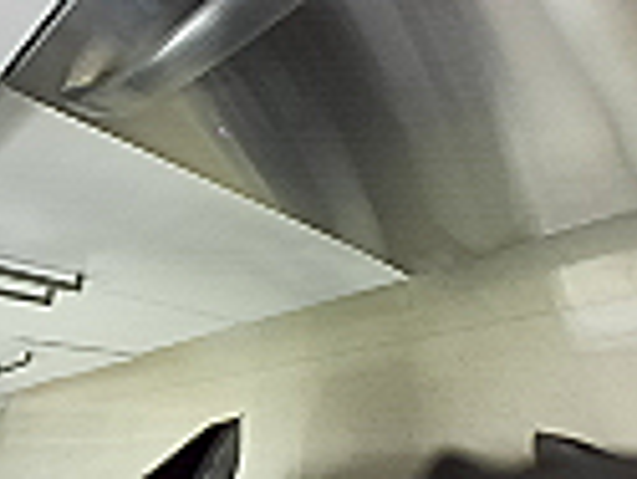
Quick one: depth of pixel 165,33?
A: 27.1 cm B: 45.6 cm
=> A
Nearer to camera: pixel 547,349, or pixel 247,400?
A: pixel 547,349 B: pixel 247,400
=> A
which is nearer, pixel 384,420 or pixel 150,73
A: pixel 384,420 B: pixel 150,73
=> B
How far would I have to move to get from pixel 547,349 to pixel 491,420 in a straight line?
A: 34.9 cm B: 3.5 cm C: 16.3 cm D: 7.6 cm
=> C
